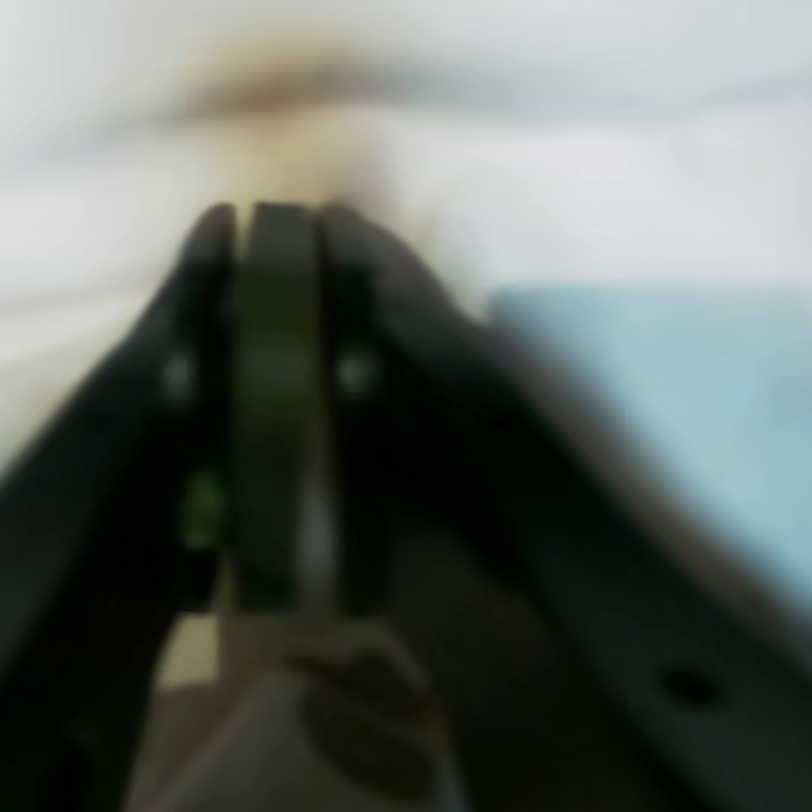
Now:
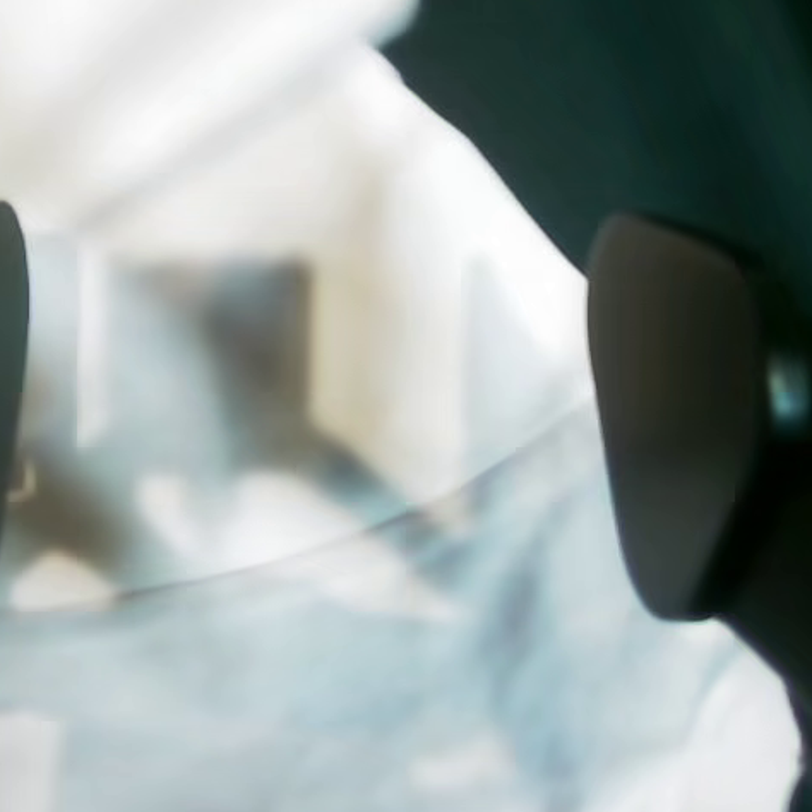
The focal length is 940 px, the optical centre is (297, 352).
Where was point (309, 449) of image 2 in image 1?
hidden
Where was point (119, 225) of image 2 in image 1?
out of view
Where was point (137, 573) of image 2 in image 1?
hidden
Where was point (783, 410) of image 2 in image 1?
on the gripper
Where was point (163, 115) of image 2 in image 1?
out of view
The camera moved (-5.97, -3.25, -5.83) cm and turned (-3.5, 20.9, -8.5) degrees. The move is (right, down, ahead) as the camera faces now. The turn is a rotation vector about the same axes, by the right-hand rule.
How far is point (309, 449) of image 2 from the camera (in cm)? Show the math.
Match in image 1: hidden, so can't triangulate
Estimated depth ≈ 17.7 cm
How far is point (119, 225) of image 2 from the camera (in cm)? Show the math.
Match in image 1: out of view, so can't triangulate
Estimated depth ≈ 16.6 cm
